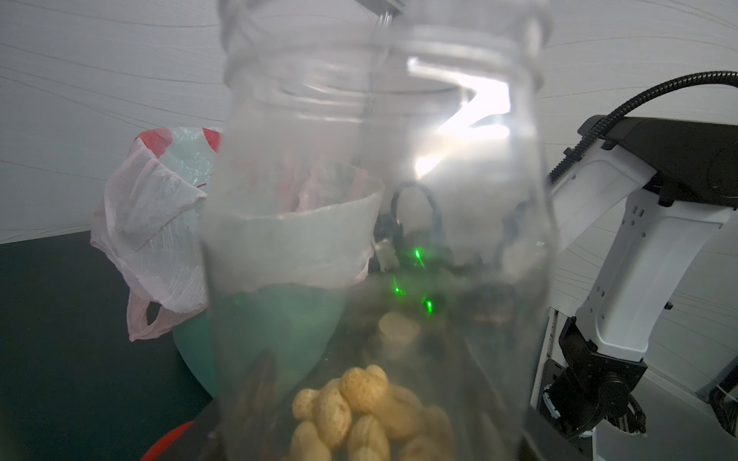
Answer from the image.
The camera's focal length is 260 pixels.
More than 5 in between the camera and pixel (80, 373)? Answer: yes
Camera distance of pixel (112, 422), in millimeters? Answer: 264 mm
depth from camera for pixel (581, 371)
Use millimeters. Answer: 341 mm
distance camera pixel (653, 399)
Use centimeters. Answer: 48.8 cm
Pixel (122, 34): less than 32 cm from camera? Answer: no
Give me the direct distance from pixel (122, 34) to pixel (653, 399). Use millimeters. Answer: 1100 mm
